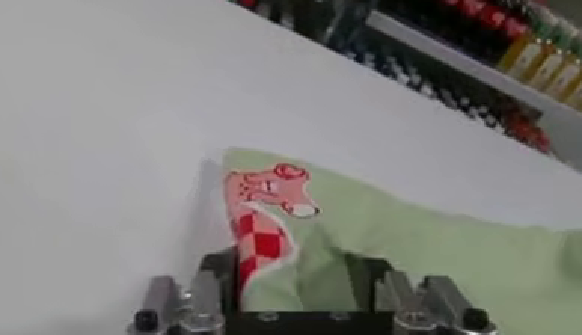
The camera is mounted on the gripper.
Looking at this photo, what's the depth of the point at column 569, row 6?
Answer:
About 168.2 centimetres.
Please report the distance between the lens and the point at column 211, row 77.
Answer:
About 37.4 centimetres.
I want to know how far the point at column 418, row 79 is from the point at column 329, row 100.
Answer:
About 108.2 centimetres.
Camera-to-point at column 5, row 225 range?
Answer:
About 19.6 centimetres.
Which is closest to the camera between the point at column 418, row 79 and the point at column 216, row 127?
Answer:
The point at column 216, row 127.
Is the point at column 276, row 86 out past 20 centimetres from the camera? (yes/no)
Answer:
Yes.
